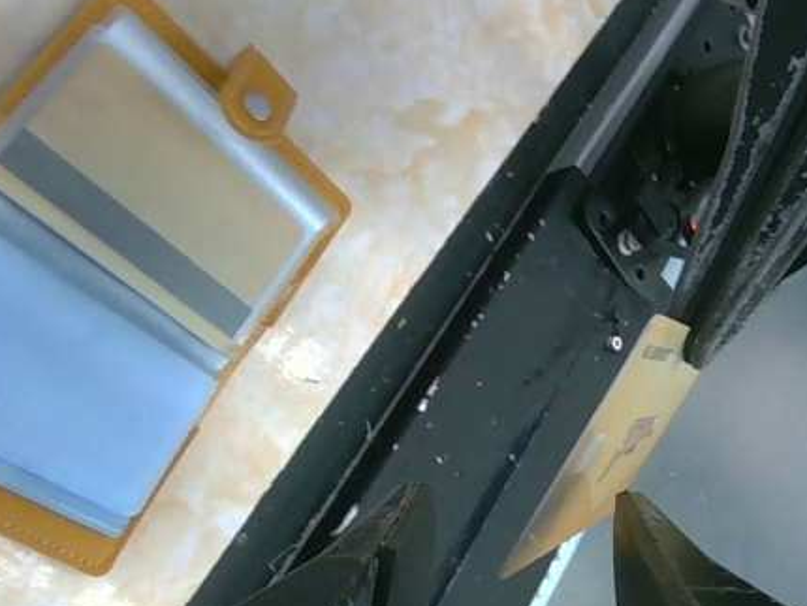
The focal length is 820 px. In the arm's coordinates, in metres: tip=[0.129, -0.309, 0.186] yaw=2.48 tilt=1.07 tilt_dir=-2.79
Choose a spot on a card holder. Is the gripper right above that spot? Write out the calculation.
Card holder: pixel (2, 364)
Spot straight below the gripper: (171, 451)
Offset right in the picture ≈ -0.049 m
Offset up in the picture ≈ 0.028 m
Picture right, in the arm's axes = (cos(yaw), sin(yaw)) = (cos(2.48), sin(2.48)) = (-0.789, 0.614)
Picture up, in the arm's axes = (-sin(yaw), cos(yaw)) = (-0.614, -0.789)
Move = offset right × picture right + offset up × picture up = -0.049 × (-0.789, 0.614) + 0.028 × (-0.614, -0.789) = (0.021, -0.052) m
Goal = tip + move = (0.129, -0.309) + (0.021, -0.052) = (0.150, -0.361) m
Distance to move = √(0.021² + (-0.052)²) = 0.056 m
Lined up (within 0.02 m)? 0.056 ≥ 0.02, so no
